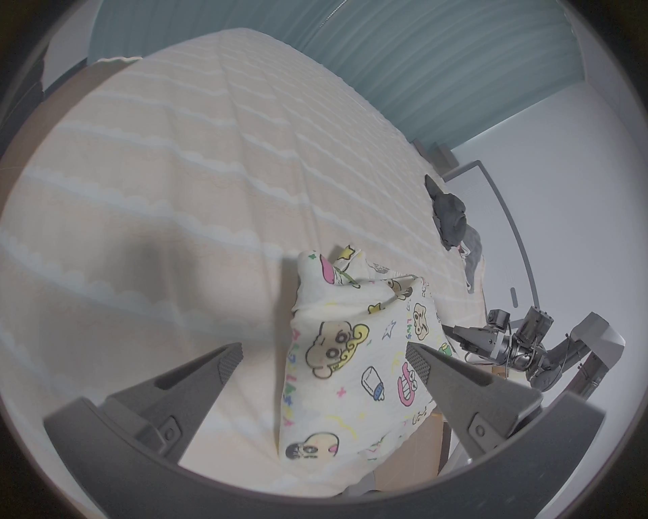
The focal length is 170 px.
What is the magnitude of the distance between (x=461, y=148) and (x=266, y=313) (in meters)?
2.285

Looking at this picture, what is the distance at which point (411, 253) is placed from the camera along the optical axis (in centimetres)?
38.6

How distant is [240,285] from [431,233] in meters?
0.627

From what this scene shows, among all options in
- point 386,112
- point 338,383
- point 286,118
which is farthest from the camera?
point 386,112

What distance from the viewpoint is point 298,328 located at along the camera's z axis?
0.407ft

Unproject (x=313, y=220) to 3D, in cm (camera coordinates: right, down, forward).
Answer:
(-1.3, -4.9, 22.0)

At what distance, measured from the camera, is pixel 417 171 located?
80.3 centimetres

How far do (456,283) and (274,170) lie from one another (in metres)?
0.762

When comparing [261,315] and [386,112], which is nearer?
[261,315]

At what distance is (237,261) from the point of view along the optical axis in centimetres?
14.7

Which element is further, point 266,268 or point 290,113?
point 290,113

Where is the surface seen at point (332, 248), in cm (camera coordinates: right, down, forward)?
(1.2, -1.5, 22.5)

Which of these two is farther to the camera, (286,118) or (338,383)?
(286,118)

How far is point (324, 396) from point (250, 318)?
0.277 ft

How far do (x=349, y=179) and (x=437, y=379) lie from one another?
0.328 m

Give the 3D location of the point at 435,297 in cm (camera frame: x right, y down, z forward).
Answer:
(29.3, 10.0, 40.7)

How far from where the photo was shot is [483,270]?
3.192 feet

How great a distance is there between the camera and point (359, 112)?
1.936 feet

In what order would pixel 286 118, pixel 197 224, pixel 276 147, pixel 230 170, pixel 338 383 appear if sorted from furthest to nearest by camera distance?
pixel 286 118, pixel 276 147, pixel 230 170, pixel 197 224, pixel 338 383

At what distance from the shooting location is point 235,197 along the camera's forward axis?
16.4 cm

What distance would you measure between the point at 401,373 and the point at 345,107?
749 millimetres

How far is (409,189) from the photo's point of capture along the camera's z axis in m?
0.560

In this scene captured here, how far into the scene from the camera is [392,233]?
1.144ft
